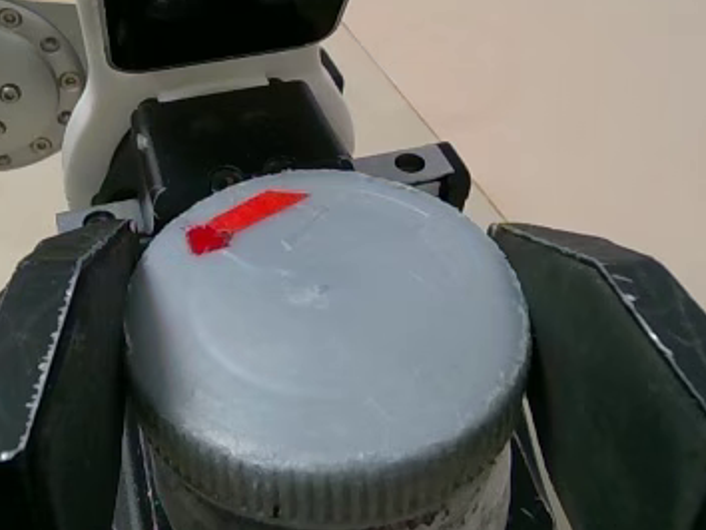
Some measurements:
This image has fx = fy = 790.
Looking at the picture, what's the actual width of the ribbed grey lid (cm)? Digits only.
4
